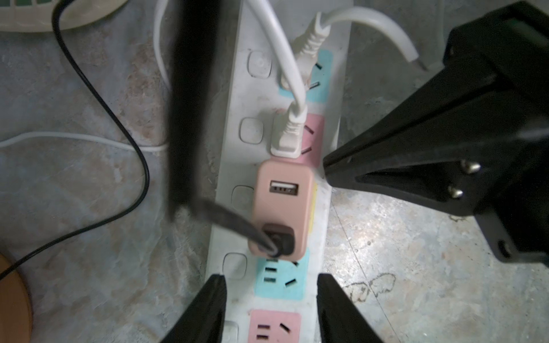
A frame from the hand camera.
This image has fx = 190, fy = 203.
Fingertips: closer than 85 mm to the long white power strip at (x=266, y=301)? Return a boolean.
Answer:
true
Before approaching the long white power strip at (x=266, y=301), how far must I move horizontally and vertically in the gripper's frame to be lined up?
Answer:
left 4 mm, then down 40 mm
